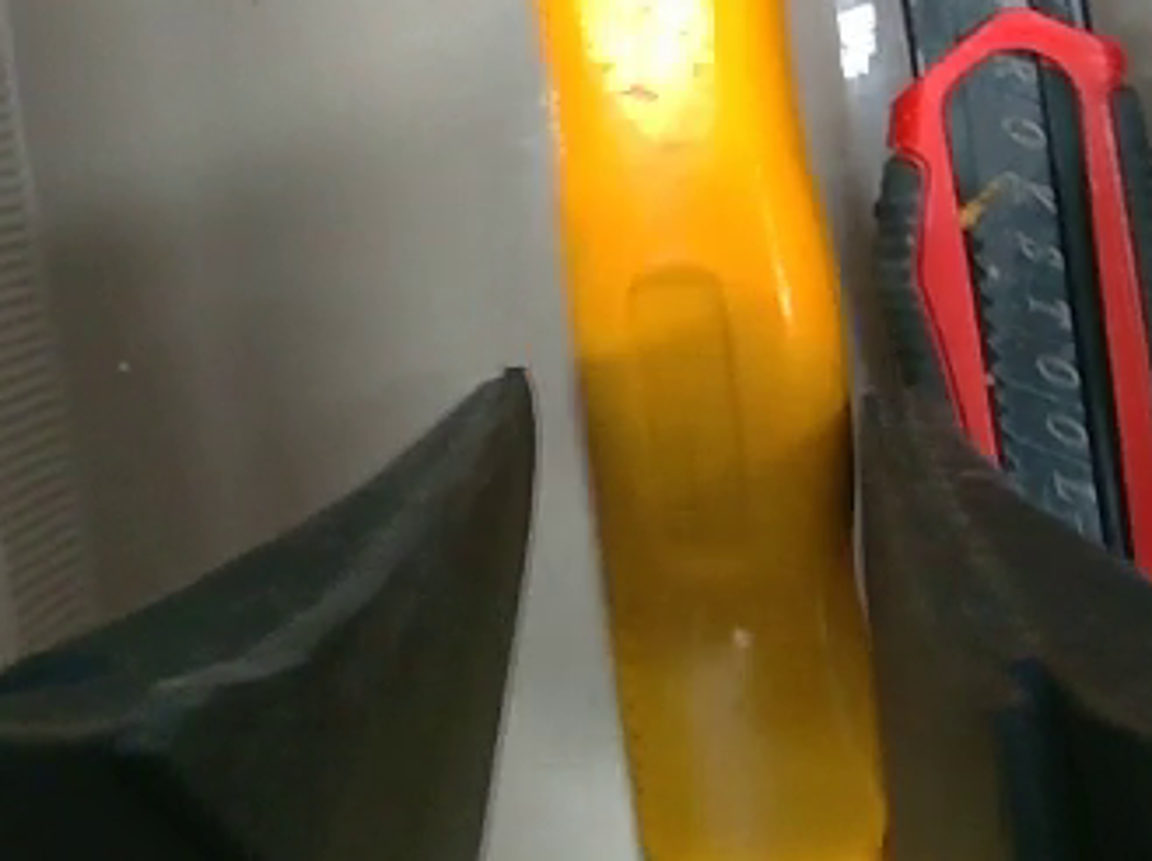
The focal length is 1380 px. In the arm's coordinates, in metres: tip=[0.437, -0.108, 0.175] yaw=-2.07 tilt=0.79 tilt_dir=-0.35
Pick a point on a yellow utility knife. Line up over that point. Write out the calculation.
Yellow utility knife: pixel (705, 299)
Where the gripper would land: (712, 414)
Gap right in the picture: about 0.000 m
Gap up in the picture: about 0.013 m
Picture right, in the arm's axes = (cos(yaw), sin(yaw)) = (cos(-2.07), sin(-2.07)) = (-0.479, -0.878)
Picture up, in the arm's axes = (-sin(yaw), cos(yaw)) = (0.878, -0.479)
Move = gap right * picture right + gap up * picture up = 0.000 * (-0.479, -0.878) + 0.013 * (0.878, -0.479) = (0.011, -0.006) m
New position = tip + move = (0.437, -0.108) + (0.011, -0.006) = (0.448, -0.114) m
Distance to move = sqrt(0.011^2 + (-0.006)^2) = 0.013 m
Lined up before the move (within 0.02 m)? 0.013 < 0.02, so yes
